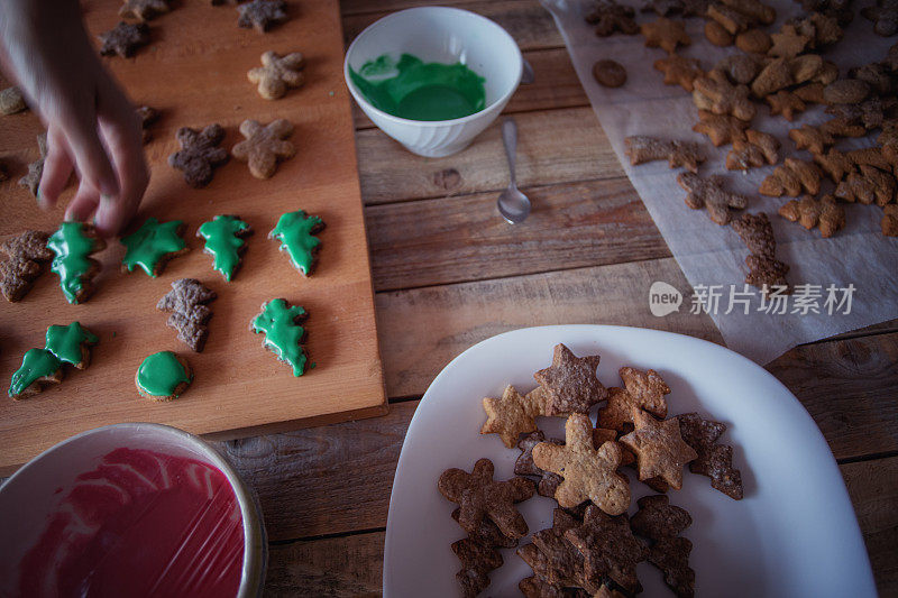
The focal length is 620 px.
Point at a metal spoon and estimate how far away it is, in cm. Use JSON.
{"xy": [511, 194], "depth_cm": 49.1}
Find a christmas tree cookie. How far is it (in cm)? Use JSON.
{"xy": [53, 359], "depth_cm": 39.1}
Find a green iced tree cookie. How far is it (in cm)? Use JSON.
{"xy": [75, 258], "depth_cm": 41.8}
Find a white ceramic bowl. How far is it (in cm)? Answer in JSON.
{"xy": [447, 49], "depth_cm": 53.1}
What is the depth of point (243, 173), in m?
0.47
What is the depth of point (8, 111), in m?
0.49
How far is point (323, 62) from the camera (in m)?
0.53
